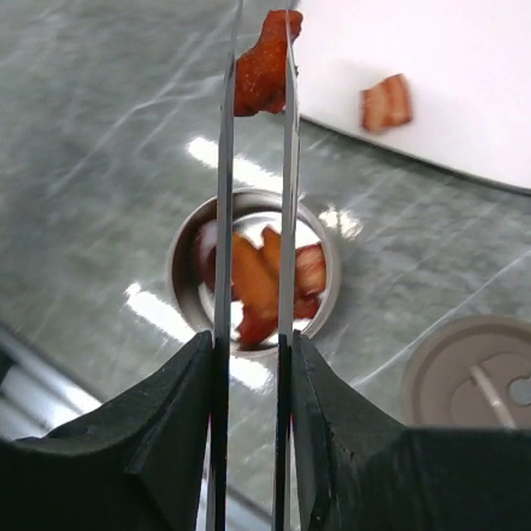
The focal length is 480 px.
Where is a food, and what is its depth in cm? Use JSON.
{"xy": [385, 102], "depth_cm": 32.5}
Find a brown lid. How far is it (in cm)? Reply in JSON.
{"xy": [488, 370], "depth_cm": 30.6}
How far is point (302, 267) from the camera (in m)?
0.326
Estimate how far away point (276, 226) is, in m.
0.351
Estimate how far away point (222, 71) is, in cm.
37.7
